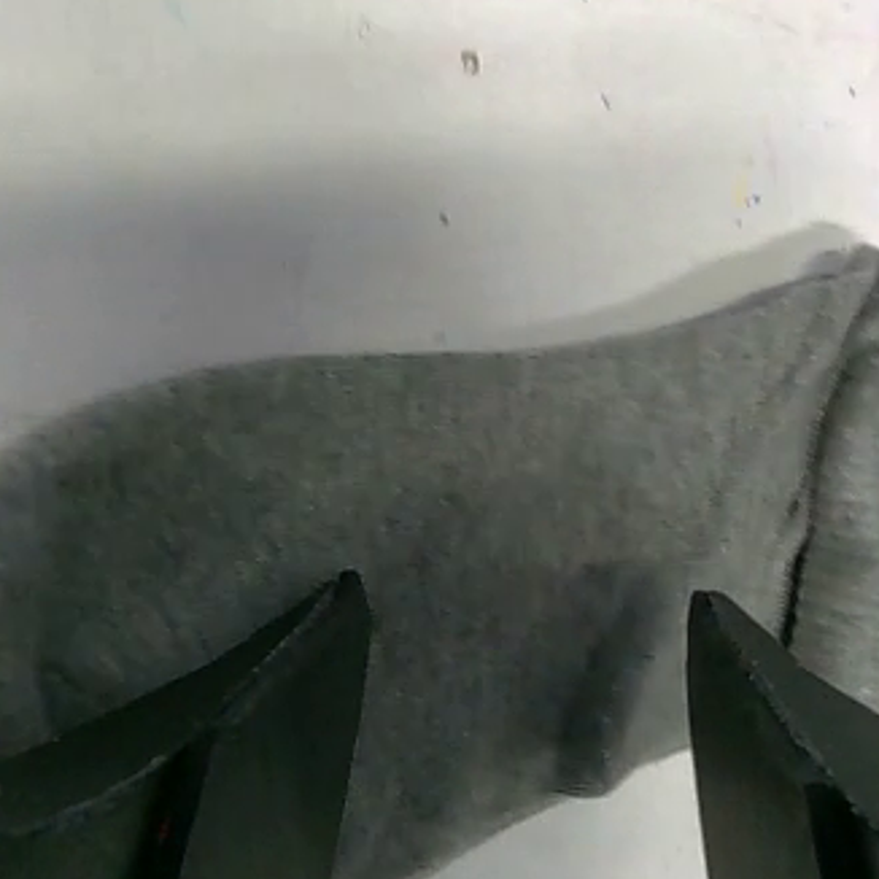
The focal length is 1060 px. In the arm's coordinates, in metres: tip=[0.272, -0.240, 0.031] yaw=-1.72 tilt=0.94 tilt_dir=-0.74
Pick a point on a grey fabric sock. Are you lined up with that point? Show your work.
Grey fabric sock: pixel (529, 505)
Where the gripper would land if it went straight down: (453, 582)
Error right in the picture ~ 0.013 m
Error up in the picture ~ 0.011 m
Picture right, in the arm's axes = (cos(yaw), sin(yaw)) = (cos(-1.72), sin(-1.72)) = (-0.149, -0.989)
Picture up, in the arm's axes = (-sin(yaw), cos(yaw)) = (0.989, -0.149)
Move = error right * picture right + error up * picture up = 0.013 * (-0.149, -0.989) + 0.011 * (0.989, -0.149) = (0.009, -0.014) m
Target = tip + move = (0.272, -0.240) + (0.009, -0.014) = (0.281, -0.254) m
Length of the move = sqrt(0.009**2 + (-0.014)**2) = 0.017 m
Lined up (within 0.02 m)? 0.017 < 0.02, so yes
